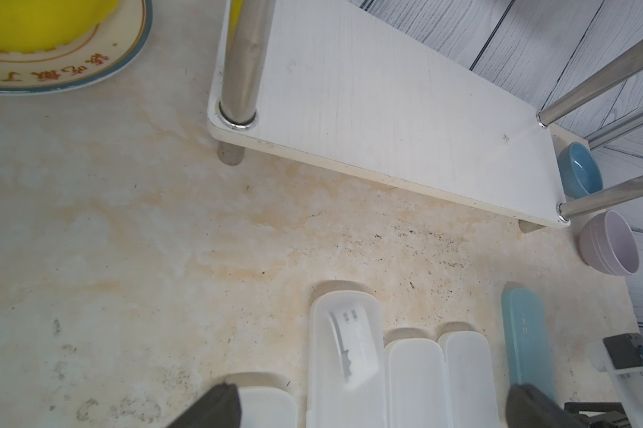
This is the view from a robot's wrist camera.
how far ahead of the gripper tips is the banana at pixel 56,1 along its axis 7.1 in
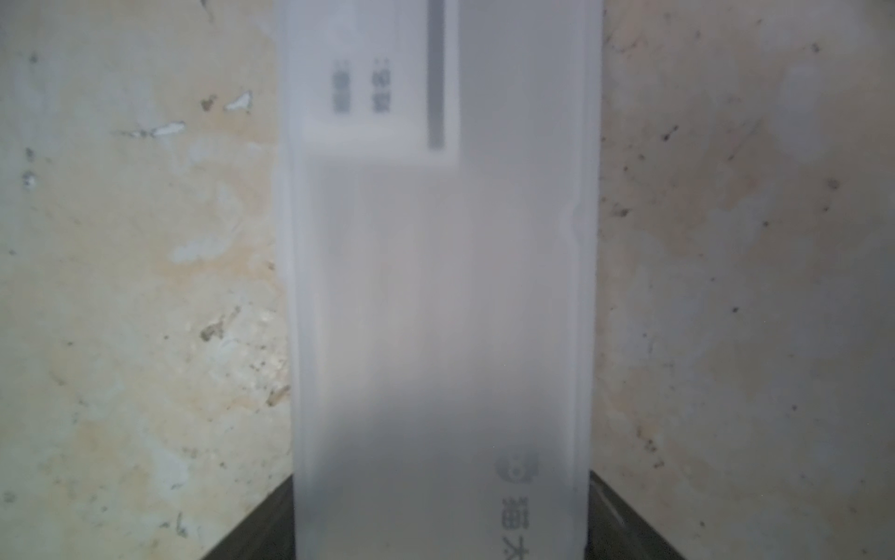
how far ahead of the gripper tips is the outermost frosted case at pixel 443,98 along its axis 1.4 in
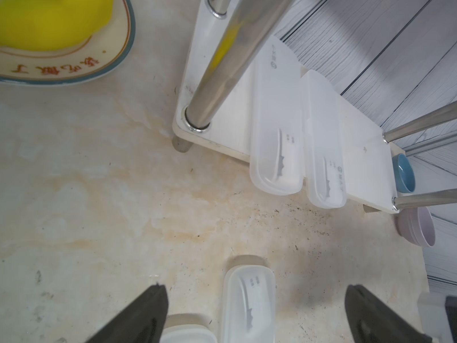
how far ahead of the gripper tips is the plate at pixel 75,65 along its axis 6.4 in
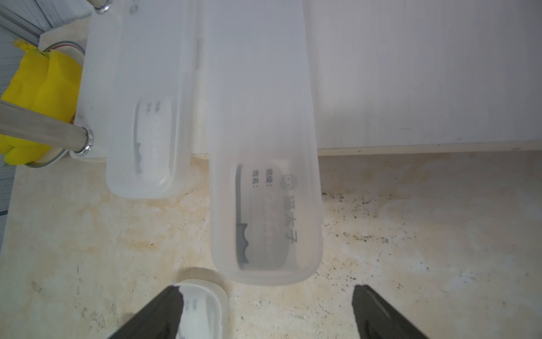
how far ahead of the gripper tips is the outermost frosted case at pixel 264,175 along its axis 1.8 in
